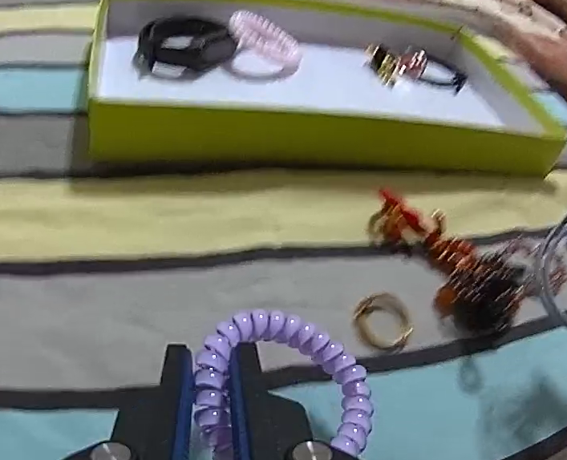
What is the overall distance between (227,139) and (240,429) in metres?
0.149

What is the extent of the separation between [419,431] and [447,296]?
6.0 centimetres

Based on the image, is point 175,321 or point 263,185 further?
point 263,185

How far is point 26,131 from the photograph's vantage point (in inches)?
8.35

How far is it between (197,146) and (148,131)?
23mm

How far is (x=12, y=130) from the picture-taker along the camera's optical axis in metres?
0.210

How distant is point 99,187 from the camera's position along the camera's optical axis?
0.646 ft

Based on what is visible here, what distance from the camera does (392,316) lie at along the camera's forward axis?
18.7cm

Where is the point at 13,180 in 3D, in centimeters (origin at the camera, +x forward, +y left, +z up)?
(18.8, 11.5, 2.2)

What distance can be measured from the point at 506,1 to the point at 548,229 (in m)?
0.848

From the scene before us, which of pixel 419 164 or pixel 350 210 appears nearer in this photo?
pixel 350 210

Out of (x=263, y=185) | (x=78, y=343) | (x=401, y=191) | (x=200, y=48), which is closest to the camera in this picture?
(x=78, y=343)

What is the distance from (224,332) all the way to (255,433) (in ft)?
0.156

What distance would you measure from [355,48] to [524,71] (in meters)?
0.198

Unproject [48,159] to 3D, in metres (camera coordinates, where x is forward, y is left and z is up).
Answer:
(0.202, 0.105, 0.032)

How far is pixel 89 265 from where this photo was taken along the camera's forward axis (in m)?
0.170

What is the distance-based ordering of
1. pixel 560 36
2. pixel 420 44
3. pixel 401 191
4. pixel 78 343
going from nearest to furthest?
pixel 78 343, pixel 401 191, pixel 420 44, pixel 560 36

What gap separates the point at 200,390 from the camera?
0.119 meters

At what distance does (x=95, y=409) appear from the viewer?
0.134 m

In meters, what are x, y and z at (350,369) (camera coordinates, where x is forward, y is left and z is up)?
(0.136, -0.020, -0.039)

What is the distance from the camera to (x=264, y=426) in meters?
0.088

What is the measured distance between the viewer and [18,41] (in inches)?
10.69

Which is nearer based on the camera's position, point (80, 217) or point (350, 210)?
point (80, 217)
